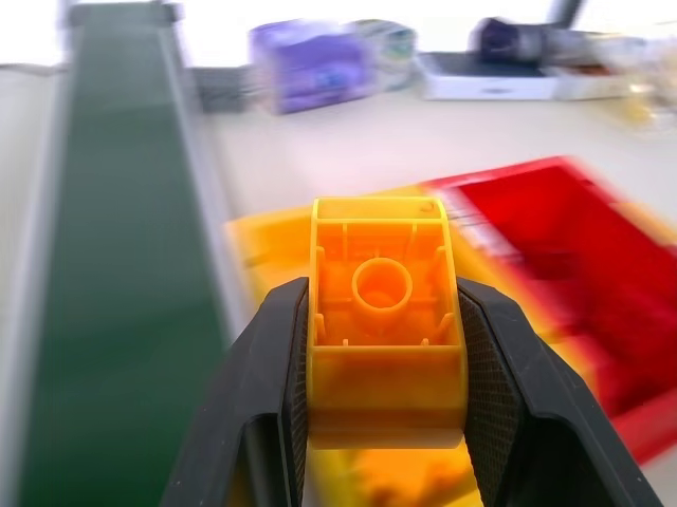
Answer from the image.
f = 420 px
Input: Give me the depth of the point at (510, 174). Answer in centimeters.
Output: 27.6 centimeters
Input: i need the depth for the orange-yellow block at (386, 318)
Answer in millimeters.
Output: 85 millimeters
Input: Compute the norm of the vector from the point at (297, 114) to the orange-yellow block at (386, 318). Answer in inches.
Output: 16.6 inches
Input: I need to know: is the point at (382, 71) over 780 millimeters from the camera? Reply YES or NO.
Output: NO
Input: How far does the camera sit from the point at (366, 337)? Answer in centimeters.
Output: 8.8 centimeters
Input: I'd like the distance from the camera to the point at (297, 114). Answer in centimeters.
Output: 46.7 centimeters
